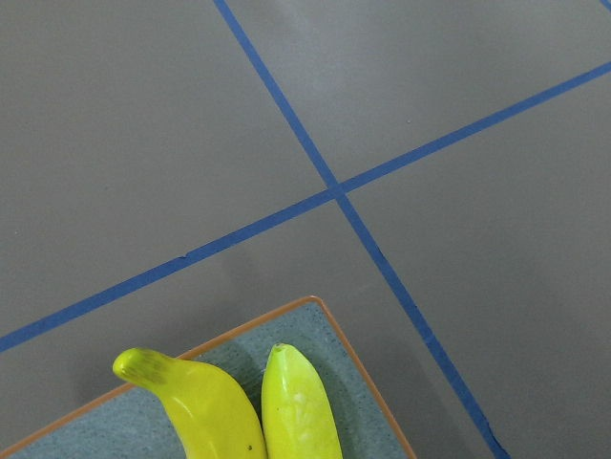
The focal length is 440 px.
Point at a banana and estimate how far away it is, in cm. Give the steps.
Position in the image: (213, 416)
Opposite edges: (173, 423), (229, 375)
Apparent size = √((229 − 173)² + (423 − 375)²) = 74 px
Real size ≈ 3.5 cm
Depth = focal length × real size / apparent size = 440 × 3.5 / 74 = 20.8 cm
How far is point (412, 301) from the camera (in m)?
0.34
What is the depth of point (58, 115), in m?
0.37
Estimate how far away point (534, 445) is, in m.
0.32
